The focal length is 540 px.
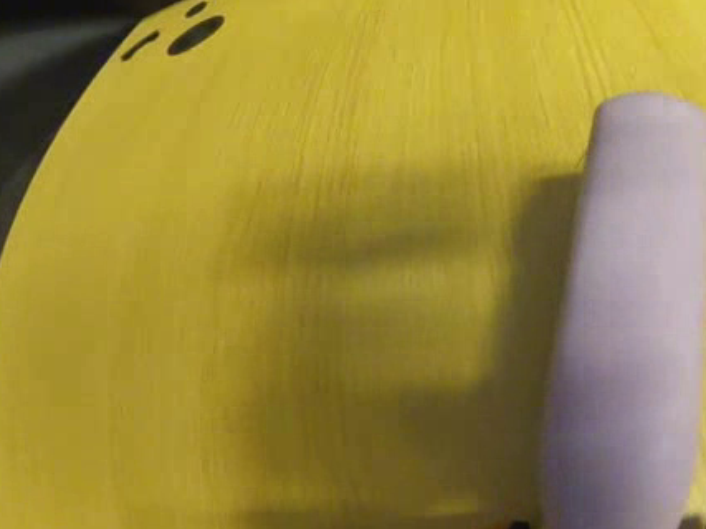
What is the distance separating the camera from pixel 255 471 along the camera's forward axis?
0.180 meters

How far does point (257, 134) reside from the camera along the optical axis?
278 mm

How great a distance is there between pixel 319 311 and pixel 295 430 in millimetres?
50

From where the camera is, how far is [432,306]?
18.2cm

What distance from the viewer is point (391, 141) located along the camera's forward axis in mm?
237

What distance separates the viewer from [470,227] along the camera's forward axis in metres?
0.195

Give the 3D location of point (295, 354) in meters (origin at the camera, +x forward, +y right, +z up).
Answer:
(0.199, -0.023, -0.037)

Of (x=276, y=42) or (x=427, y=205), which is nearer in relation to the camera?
(x=427, y=205)

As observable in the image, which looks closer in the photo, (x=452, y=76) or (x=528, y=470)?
(x=528, y=470)

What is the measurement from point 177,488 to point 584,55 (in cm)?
28.3

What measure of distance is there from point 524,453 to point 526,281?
0.066 meters

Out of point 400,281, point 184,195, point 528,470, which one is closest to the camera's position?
point 528,470

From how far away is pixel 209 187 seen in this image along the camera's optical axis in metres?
0.269

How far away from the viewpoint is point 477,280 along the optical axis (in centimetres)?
18.1

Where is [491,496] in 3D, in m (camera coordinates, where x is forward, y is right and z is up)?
(0.141, 0.036, -0.079)

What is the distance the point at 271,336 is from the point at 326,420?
0.149ft

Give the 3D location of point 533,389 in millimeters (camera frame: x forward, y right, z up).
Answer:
(152, 54, -44)

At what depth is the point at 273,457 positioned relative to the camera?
18.0cm

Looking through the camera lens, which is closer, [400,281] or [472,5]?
[400,281]

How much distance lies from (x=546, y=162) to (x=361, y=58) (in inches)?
5.60

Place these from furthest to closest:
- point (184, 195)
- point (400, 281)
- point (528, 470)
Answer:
1. point (184, 195)
2. point (400, 281)
3. point (528, 470)

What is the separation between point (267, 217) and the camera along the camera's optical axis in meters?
0.240

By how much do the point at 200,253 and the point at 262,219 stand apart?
0.035 m
